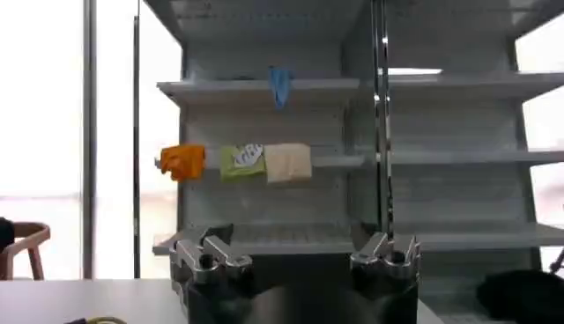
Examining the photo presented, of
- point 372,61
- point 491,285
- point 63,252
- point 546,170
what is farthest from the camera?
point 63,252

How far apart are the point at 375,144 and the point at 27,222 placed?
78.48 inches

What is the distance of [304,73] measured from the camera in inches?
64.15

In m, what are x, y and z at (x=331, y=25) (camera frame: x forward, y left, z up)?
(1.448, -0.231, 0.705)

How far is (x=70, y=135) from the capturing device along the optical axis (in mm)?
1858

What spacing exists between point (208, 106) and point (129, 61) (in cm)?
73.8

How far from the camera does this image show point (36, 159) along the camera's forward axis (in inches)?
73.43

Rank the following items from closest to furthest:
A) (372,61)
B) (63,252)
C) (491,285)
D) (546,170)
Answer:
(372,61), (491,285), (546,170), (63,252)

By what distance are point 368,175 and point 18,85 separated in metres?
2.26

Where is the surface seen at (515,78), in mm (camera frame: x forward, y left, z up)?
(1289, -1025, 396)

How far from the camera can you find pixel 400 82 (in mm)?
1235

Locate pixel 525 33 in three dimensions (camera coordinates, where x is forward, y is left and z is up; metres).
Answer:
(1.562, -1.298, 0.721)

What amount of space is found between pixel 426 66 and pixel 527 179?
80.5cm

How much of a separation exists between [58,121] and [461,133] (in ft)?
8.02

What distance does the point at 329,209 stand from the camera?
1558 mm

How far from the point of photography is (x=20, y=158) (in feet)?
6.13

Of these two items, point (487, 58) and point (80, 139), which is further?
point (80, 139)

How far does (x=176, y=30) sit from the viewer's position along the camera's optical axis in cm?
150.1

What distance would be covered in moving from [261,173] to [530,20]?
158.2 cm

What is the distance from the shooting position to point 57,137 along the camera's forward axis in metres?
1.86

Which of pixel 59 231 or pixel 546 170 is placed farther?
pixel 59 231

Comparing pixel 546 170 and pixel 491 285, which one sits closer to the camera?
pixel 491 285

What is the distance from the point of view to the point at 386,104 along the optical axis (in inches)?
43.19
